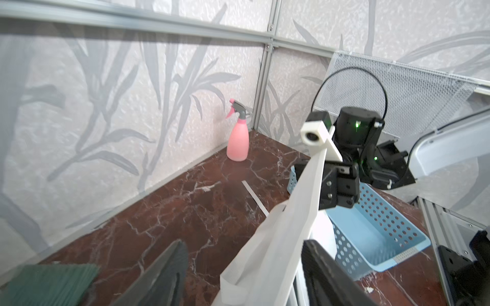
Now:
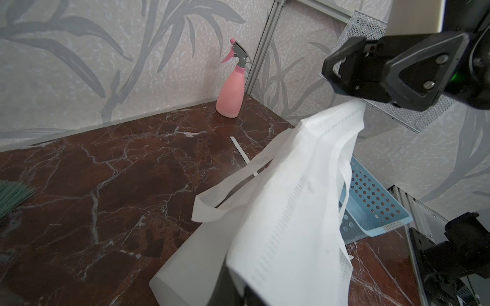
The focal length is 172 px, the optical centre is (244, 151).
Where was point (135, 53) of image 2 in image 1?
[157, 136]
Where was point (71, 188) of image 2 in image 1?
[124, 260]
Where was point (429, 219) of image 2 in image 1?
[463, 231]
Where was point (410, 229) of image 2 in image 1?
[439, 248]
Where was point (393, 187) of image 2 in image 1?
[417, 198]
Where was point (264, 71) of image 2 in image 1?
[266, 107]
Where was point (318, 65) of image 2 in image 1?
[313, 95]
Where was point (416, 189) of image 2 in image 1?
[443, 198]
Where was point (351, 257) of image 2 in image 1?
[370, 289]
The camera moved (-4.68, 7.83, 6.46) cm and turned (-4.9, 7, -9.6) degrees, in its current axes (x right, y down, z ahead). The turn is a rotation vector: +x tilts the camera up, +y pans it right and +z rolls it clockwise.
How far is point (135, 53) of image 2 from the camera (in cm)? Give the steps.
In image 1: (157, 136)
Lens distortion: small, but non-square pixels can throw off triangulation
Depth ≈ 38.0 cm
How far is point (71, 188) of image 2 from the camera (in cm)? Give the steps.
In image 1: (124, 260)
Lens distortion: small, but non-square pixels can throw off triangulation
Depth ≈ 26.3 cm
